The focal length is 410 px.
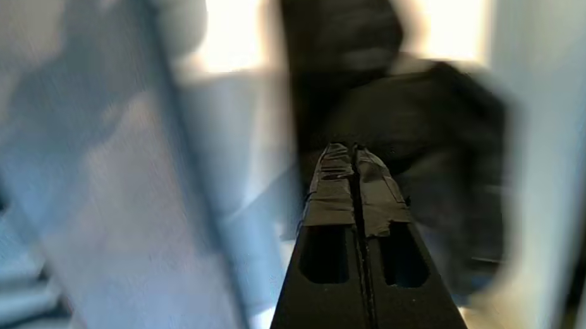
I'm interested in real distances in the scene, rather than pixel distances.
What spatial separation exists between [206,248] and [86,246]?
0.16 metres

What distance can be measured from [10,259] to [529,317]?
609 millimetres

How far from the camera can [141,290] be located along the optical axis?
0.62 metres

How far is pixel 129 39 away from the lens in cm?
47.9

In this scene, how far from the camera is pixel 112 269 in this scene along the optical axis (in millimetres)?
596

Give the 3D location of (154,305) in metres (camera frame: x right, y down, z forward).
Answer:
(-0.219, 0.223, 0.644)

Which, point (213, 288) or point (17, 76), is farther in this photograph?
point (213, 288)

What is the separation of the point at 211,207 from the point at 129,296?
0.19 meters

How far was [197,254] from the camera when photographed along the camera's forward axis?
62.2 cm

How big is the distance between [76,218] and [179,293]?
0.20m

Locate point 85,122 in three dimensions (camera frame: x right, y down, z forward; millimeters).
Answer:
(-250, -51, 504)

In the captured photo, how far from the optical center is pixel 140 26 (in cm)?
47.7

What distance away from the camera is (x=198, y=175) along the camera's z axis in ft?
1.87

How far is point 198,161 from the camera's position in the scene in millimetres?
562

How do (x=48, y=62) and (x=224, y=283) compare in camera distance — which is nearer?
(x=48, y=62)

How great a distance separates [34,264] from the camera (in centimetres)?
55.6

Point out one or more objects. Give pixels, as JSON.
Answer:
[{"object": "umbrella", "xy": [443, 133]}]
